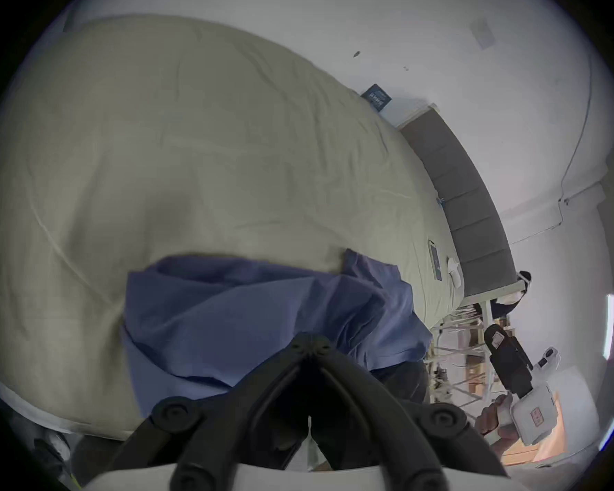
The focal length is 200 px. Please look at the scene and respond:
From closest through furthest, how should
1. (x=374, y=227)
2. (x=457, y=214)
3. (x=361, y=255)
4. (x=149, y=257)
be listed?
1. (x=149, y=257)
2. (x=361, y=255)
3. (x=374, y=227)
4. (x=457, y=214)

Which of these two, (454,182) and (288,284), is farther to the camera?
(454,182)

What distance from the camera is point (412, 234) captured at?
19.16 inches

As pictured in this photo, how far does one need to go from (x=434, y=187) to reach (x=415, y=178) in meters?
0.27

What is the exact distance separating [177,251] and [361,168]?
1.305 feet

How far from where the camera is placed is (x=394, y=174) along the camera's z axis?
55.2cm

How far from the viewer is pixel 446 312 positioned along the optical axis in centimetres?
55.4

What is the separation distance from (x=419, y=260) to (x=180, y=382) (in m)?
0.54

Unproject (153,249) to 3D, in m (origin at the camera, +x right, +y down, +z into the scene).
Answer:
(-0.126, 0.002, 0.129)

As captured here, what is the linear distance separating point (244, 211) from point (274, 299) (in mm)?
95

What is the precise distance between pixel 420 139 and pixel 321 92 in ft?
2.69

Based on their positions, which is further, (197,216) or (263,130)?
(263,130)

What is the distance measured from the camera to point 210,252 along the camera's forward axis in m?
0.16

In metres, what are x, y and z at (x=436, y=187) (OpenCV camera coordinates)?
(0.675, -0.313, 0.857)

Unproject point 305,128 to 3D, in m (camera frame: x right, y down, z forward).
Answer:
(-0.004, -0.220, 0.328)

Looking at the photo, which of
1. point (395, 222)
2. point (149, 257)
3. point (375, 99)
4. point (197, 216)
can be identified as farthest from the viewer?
point (375, 99)

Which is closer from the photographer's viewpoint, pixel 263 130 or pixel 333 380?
pixel 333 380

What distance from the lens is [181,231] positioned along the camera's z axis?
5.88 inches

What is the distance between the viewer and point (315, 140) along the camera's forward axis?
1.094 ft

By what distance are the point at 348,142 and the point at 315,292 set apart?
385mm

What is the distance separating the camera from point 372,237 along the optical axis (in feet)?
1.12

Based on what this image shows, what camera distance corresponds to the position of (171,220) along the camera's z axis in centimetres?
14.6

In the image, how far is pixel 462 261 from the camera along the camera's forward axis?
28.67 inches
